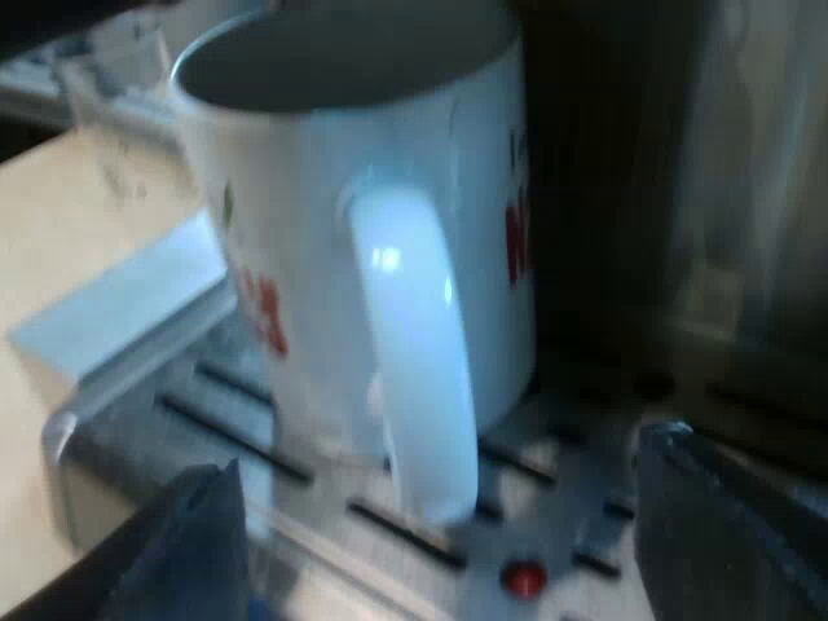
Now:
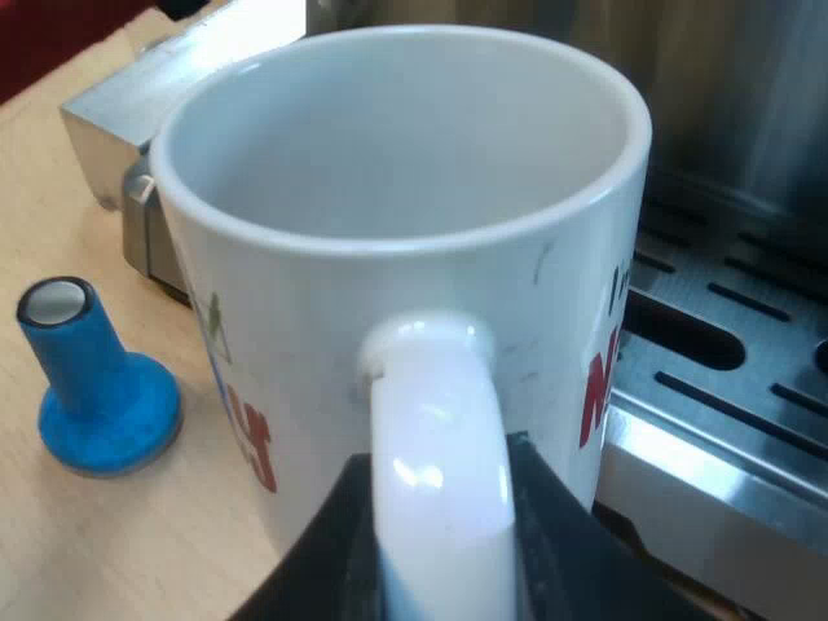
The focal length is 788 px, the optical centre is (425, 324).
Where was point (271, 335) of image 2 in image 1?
moved
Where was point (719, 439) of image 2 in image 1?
out of view
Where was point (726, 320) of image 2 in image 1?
out of view
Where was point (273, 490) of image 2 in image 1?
moved
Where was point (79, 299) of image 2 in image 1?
out of view
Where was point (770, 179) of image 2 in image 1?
out of view
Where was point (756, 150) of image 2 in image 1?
out of view
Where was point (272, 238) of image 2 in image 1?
moved
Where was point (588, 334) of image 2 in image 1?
moved
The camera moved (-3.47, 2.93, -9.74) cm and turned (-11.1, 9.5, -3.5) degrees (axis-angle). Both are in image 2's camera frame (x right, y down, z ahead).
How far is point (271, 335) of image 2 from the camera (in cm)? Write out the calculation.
Match in image 1: it moved, so can't triangulate
Estimated depth ≈ 11.6 cm
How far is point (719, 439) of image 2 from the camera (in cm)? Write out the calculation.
Match in image 1: out of view, so can't triangulate
Estimated depth ≈ 24.2 cm
